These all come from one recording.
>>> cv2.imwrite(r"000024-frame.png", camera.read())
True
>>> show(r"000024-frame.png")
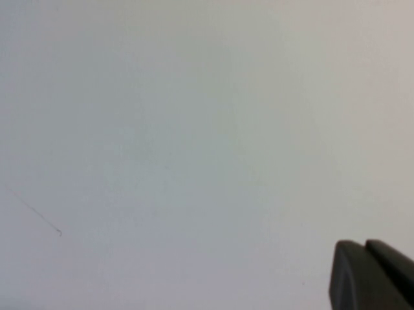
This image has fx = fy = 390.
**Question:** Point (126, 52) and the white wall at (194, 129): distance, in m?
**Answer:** 0.138 metres

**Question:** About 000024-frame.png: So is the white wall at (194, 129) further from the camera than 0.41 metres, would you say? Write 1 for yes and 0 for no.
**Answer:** 1

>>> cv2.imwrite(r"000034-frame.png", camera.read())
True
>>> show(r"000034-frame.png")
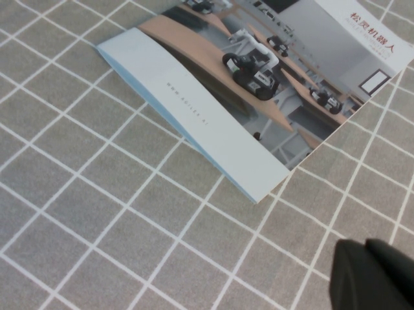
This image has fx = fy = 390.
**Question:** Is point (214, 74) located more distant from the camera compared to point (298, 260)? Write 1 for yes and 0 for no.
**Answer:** 1

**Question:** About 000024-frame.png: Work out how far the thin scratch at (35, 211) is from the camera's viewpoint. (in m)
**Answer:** 0.584 metres

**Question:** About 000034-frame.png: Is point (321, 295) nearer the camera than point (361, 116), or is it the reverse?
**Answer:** Point (321, 295)

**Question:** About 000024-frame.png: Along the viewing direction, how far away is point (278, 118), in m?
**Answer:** 0.534 metres

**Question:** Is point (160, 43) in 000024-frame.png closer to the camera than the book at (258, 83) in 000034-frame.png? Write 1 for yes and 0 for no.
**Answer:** 0

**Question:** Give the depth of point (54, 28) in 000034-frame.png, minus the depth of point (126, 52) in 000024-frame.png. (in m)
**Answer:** -0.148 metres

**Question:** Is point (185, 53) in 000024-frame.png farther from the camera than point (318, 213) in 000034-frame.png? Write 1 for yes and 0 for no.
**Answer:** 1

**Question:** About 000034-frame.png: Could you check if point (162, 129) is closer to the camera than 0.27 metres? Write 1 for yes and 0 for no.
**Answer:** 0

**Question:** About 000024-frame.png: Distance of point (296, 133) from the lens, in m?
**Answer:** 0.537 metres

